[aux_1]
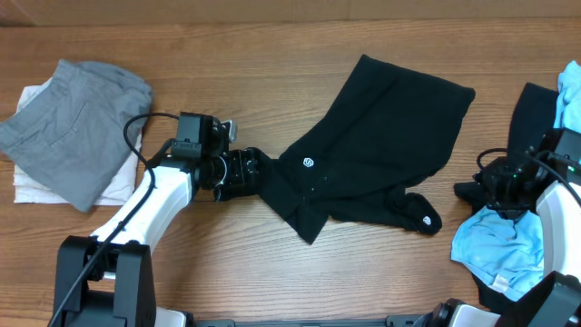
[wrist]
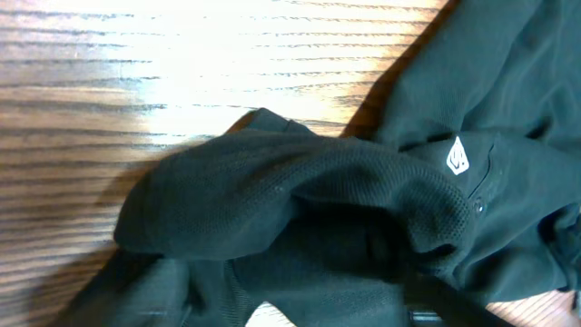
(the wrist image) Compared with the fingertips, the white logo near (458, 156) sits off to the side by 10.2 cm right.
